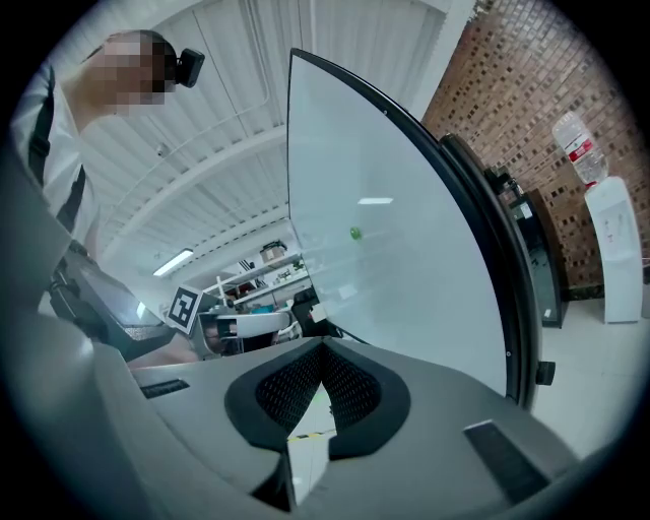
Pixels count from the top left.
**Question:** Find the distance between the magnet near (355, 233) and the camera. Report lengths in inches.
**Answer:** The depth of the magnet near (355, 233) is 16.1 inches.

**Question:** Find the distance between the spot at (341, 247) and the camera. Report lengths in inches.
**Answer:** The depth of the spot at (341, 247) is 21.0 inches.

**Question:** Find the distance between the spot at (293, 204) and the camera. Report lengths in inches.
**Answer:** The depth of the spot at (293, 204) is 43.0 inches.

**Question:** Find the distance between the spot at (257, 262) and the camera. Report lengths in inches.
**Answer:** The depth of the spot at (257, 262) is 171.2 inches.

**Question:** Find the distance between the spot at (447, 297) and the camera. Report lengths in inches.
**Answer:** The depth of the spot at (447, 297) is 7.9 inches.

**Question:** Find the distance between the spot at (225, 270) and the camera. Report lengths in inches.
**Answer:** The depth of the spot at (225, 270) is 165.5 inches.

